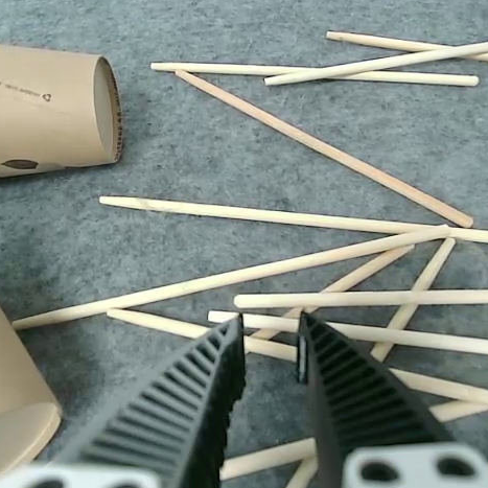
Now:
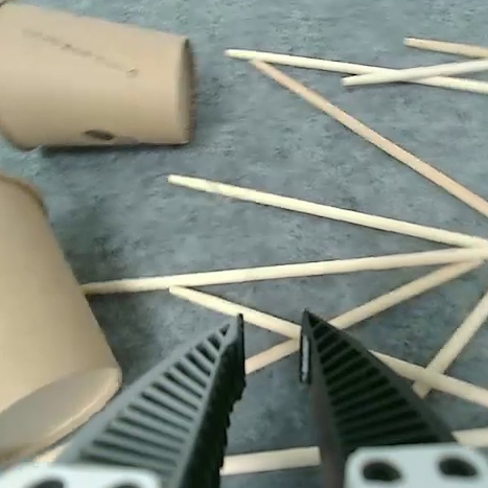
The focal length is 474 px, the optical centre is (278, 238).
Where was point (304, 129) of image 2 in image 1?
[233, 135]
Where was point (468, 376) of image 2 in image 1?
[409, 358]
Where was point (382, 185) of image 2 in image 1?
[314, 183]
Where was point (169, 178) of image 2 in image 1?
[101, 199]
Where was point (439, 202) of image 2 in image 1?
[369, 193]
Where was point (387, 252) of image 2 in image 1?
[321, 248]
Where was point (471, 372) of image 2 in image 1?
[412, 354]
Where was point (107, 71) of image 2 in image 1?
[20, 99]
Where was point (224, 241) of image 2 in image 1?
[161, 257]
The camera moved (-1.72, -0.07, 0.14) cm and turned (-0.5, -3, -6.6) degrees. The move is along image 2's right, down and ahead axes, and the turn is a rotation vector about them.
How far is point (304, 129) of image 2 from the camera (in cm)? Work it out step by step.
In image 1: (233, 135)
Lens distortion: small
With the camera's turn undone = (233, 135) rotated by (0.5, 3, 6.6) degrees = (270, 128)
Parallax in x = 270 − 304 = -34 px
Pixels from centre = 270 − 278 = -8 px
Depth = (focal length × move right − pixels from centre × move ahead) ÷ parallax = (474 × (-1.72) − (-8) × 0.14) ÷ (-34) = (-815.28 − (-1.12)) ÷ (-34) = -814.16 ÷ (-34) = 23.9 cm
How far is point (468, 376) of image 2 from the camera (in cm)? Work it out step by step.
In image 1: (409, 358)
Lens distortion: small
With the camera's turn undone = (409, 358) rotated by (0.5, 3, 6.6) degrees = (421, 371)
Parallax in x = 421 − 468 = -47 px
Pixels from centre = 421 − 278 = 143 px
Depth = (focal length × move right − pixels from centre × move ahead) ÷ parallax = (474 × (-1.72) − 143 × 0.14) ÷ (-47) = (-815.28 − 20.02) ÷ (-47) = -835.3 ÷ (-47) = 17.8 cm
